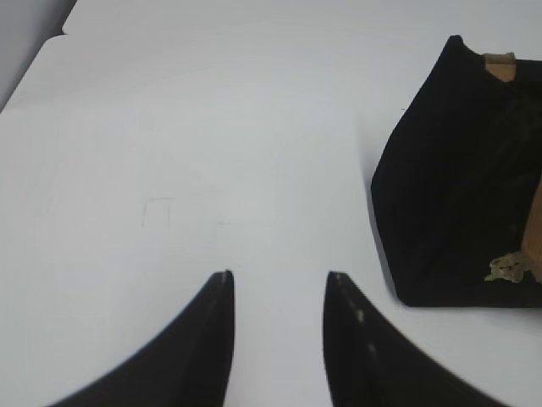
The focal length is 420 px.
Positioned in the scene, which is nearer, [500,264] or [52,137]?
[500,264]

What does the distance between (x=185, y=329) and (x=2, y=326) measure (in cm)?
17.9

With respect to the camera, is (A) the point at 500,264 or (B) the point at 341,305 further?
(A) the point at 500,264

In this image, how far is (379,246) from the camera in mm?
251

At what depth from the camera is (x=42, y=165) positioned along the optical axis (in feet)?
0.945

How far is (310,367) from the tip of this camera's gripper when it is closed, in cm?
9.8

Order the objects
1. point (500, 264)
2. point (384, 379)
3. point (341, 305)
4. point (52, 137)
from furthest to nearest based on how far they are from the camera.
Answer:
point (52, 137) > point (500, 264) > point (341, 305) > point (384, 379)

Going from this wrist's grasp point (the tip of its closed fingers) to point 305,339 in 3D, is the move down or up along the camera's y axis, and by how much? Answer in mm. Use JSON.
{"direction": "down", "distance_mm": 40}

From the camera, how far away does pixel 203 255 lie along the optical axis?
0.799ft

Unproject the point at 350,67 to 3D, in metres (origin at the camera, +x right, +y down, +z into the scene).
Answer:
(0.074, -0.114, 0.389)

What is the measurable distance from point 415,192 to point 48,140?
25.6 cm

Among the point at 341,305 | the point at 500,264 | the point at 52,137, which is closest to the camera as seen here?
the point at 341,305

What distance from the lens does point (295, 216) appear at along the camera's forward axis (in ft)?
0.866

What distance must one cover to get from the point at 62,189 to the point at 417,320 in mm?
230

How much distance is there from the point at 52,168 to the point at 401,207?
23.0cm

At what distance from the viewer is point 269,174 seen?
289mm

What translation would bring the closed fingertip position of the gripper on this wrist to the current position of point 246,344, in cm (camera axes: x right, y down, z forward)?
(-1.5, 4.2, 8.9)

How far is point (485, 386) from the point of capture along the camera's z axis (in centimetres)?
19.6

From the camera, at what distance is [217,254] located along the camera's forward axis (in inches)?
9.60

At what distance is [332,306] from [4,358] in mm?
182

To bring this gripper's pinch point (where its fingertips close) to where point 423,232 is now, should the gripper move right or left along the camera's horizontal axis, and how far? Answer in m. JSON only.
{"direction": "right", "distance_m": 0.072}

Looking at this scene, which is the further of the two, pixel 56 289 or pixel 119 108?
pixel 119 108

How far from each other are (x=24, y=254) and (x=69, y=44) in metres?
0.240

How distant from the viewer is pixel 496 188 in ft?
0.573

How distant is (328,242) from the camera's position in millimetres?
252

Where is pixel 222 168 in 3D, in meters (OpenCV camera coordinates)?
(-0.034, -0.015, 0.292)

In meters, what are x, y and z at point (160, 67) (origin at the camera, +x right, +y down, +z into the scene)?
(-0.099, -0.109, 0.374)
